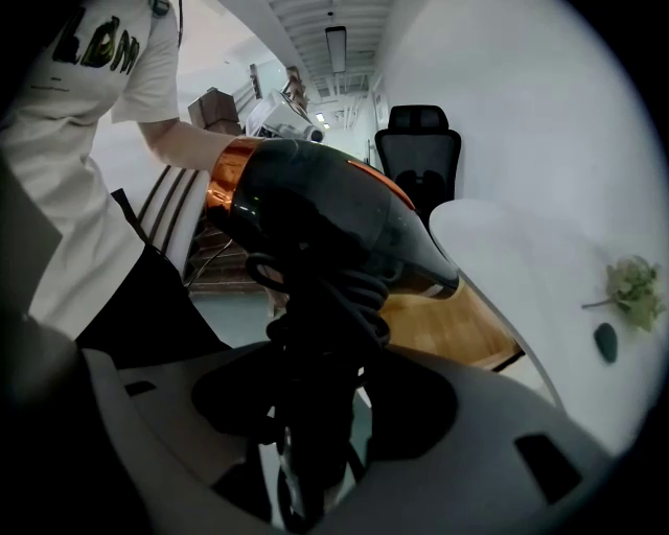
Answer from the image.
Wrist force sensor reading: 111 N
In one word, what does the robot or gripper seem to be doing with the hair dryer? Grasping
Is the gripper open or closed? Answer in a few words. Closed on a cord
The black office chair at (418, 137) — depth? 74.1 cm
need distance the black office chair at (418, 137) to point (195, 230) 230.3 cm
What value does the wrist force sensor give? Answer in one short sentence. The wrist force sensor reads 111 N.
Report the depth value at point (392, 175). 91.3 cm
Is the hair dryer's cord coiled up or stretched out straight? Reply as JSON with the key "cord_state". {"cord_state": "coiled up"}
